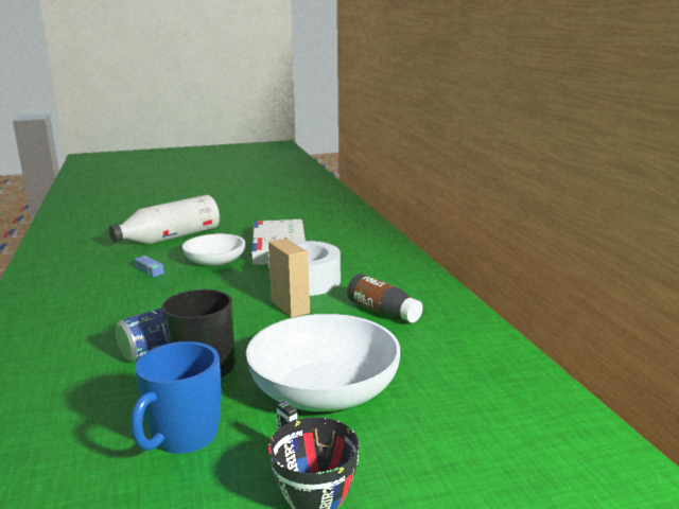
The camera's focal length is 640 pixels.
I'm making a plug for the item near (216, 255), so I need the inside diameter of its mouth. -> ~3.8 inches
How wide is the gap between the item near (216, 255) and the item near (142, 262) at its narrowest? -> ~1.7 inches
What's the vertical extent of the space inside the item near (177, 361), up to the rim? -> ~3.0 inches
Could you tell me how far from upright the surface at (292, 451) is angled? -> ~13 deg
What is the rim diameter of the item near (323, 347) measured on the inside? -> ~6.4 inches
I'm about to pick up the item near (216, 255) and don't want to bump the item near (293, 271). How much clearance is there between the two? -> ~6.0 inches
